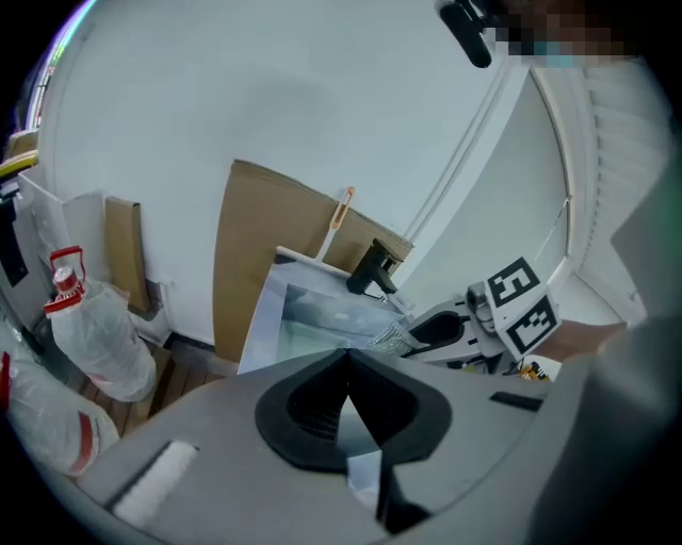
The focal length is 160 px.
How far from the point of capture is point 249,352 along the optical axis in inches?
8.12

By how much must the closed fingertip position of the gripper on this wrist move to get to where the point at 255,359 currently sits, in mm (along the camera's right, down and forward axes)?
(-137, 78, 93)

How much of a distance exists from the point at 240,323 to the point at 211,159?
2.067 ft

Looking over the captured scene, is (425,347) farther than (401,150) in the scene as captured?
No

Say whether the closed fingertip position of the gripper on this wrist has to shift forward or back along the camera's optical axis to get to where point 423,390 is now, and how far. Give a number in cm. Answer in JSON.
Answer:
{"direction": "back", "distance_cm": 5.8}

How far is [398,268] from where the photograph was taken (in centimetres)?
60.3

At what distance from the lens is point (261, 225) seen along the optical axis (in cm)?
43.4

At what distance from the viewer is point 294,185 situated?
0.396m

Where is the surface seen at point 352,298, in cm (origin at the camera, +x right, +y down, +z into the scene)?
(2.7, 8.2, 46.3)

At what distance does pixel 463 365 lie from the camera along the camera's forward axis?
148 mm

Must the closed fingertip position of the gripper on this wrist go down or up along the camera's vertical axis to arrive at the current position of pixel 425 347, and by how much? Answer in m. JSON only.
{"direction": "down", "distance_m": 0.044}

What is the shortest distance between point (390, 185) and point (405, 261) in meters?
0.281

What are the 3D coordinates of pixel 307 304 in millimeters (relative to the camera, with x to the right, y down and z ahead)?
(-96, 94, 427)

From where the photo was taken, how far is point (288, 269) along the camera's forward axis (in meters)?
0.422

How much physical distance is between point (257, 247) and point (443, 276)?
0.997 m

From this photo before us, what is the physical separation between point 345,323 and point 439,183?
0.568m

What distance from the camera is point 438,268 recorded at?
33.81 inches

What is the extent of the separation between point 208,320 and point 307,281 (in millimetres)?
607

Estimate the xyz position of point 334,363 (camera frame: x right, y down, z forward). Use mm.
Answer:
(-5, 57, 90)

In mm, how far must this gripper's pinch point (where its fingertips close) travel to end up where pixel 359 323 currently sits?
416

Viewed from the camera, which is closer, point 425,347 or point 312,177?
point 425,347

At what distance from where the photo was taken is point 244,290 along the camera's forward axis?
0.541 m

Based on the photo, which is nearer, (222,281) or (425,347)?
(425,347)

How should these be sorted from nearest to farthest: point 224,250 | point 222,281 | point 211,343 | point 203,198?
point 203,198 → point 224,250 → point 222,281 → point 211,343

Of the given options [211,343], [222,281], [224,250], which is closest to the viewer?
[224,250]

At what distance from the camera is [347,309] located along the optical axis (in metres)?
0.462

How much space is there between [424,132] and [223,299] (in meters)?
0.923
